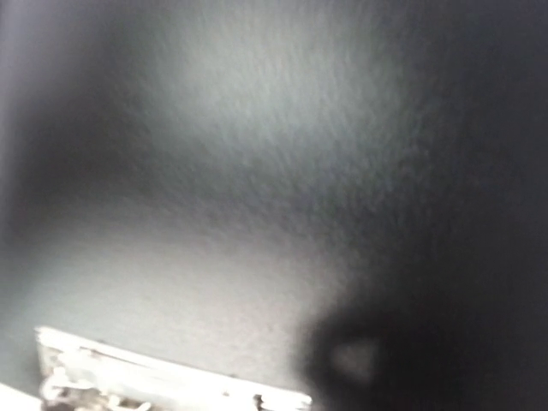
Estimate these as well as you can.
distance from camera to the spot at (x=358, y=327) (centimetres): 10
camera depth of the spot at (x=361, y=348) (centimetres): 10
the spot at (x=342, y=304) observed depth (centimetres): 10
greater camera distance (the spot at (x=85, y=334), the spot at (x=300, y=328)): spot at (x=85, y=334)
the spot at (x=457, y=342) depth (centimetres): 9
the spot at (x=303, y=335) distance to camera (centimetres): 10
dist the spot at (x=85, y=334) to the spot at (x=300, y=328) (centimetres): 7
